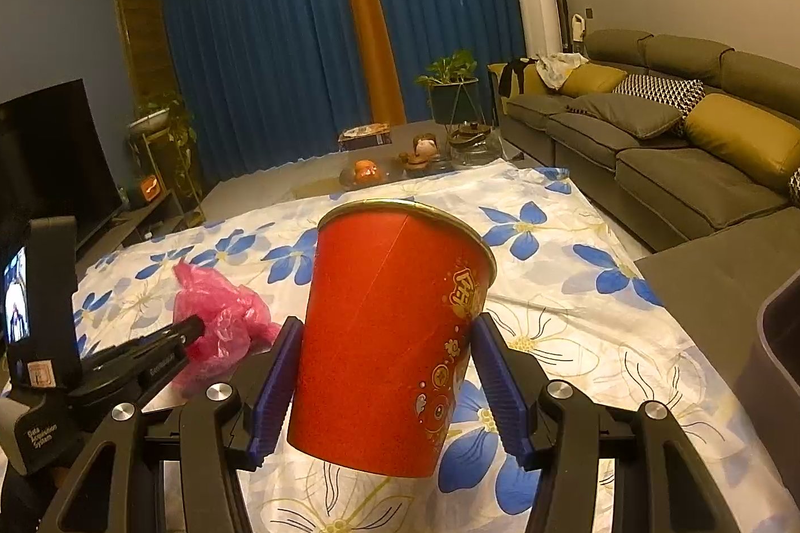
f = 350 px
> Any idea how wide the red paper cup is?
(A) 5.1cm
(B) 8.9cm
A
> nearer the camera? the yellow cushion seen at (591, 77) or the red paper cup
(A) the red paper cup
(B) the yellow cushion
A
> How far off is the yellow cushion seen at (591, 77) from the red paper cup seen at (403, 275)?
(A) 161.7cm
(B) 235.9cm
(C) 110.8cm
B
